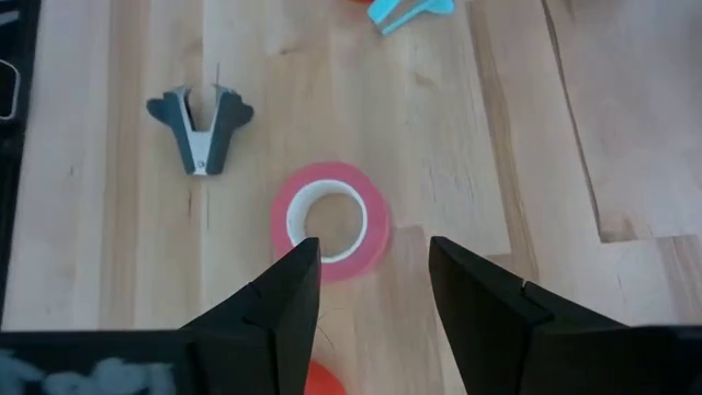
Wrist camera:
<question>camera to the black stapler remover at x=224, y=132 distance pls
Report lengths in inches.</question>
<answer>8.5</answer>
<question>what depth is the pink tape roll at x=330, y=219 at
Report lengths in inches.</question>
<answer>8.2</answer>
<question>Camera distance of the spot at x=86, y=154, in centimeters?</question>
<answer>24.6</answer>
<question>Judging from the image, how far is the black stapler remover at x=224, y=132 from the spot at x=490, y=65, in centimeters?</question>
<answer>16.3</answer>
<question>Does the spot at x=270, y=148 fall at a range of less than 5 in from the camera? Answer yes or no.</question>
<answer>no</answer>
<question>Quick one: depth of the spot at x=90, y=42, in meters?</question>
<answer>0.267</answer>
